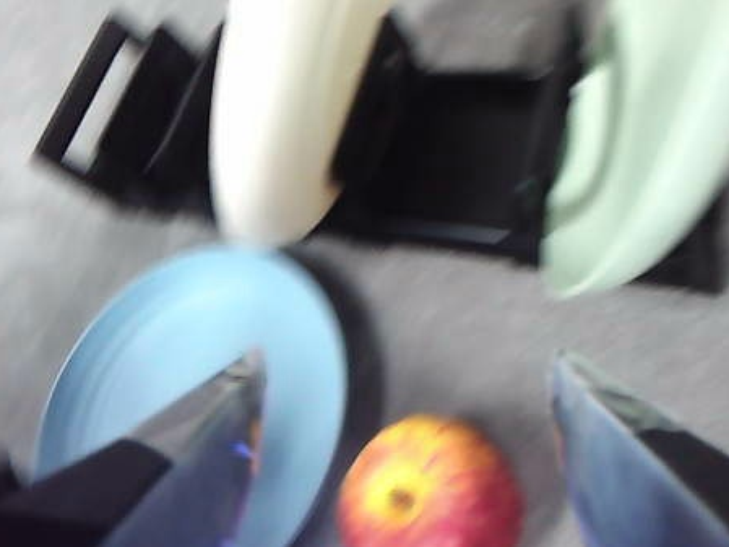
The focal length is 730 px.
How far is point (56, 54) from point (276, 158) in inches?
17.70

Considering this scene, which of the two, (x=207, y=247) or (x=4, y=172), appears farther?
(x=4, y=172)

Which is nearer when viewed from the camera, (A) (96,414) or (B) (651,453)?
(B) (651,453)

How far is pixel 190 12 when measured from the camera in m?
0.59

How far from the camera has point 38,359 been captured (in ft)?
1.66

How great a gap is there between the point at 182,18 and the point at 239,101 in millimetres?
362

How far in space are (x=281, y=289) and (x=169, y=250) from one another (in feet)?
0.37

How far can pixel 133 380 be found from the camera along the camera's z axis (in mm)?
458

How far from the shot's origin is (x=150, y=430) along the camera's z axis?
10.1 centimetres

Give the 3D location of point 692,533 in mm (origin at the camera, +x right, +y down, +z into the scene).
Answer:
(37, 29, 83)

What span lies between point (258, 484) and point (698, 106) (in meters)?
0.29

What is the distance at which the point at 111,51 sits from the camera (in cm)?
49.2

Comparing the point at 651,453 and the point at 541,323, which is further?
the point at 541,323

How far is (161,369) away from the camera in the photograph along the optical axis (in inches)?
17.76

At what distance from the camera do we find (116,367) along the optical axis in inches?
18.41

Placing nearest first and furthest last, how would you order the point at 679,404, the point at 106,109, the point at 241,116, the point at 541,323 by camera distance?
1. the point at 241,116
2. the point at 679,404
3. the point at 541,323
4. the point at 106,109

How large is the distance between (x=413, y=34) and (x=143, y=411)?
0.29m

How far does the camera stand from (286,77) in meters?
0.28

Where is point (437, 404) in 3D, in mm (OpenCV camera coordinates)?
(36, 65, 366)

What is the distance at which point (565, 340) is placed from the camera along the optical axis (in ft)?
1.14

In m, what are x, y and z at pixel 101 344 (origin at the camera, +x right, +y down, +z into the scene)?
(-0.160, 0.043, 0.463)

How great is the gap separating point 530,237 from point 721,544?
27.9 cm

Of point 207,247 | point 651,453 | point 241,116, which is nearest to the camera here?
point 651,453
